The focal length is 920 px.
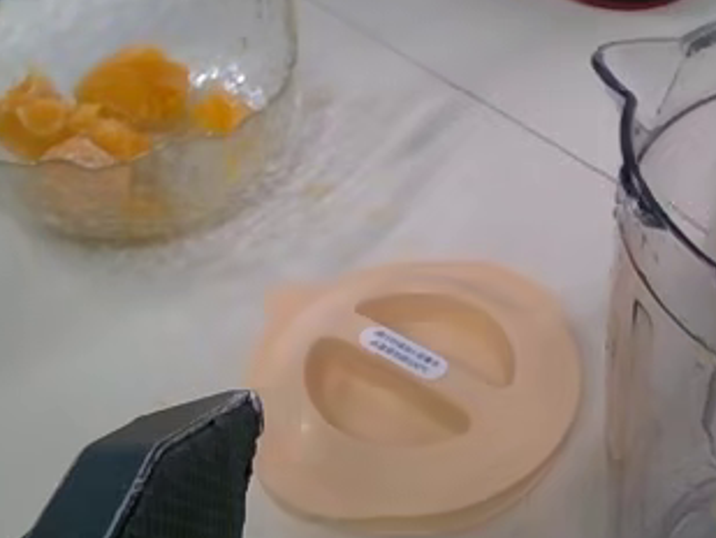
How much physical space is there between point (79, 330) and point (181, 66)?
173mm

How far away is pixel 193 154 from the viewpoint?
405 millimetres

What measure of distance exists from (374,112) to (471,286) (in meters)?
0.171

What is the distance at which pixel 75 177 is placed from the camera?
39.6 centimetres

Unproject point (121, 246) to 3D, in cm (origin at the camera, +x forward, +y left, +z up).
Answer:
(44.1, 10.7, 0.9)

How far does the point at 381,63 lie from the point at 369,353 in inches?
10.35

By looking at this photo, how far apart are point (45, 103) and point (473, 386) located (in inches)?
10.43

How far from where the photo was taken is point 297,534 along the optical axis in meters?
0.313

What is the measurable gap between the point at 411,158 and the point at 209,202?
0.355ft

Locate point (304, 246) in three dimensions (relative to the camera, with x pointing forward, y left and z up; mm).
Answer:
(434, 23, 10)

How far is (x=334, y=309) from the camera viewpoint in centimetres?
36.4

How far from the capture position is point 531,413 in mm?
322

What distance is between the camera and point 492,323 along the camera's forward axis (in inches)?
14.12

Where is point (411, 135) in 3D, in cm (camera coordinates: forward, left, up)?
(49.8, -3.1, 7.1)

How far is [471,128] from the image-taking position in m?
0.499

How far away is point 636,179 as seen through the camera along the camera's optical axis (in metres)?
0.164

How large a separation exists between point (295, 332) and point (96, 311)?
3.99 inches

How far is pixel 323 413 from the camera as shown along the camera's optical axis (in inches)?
13.01
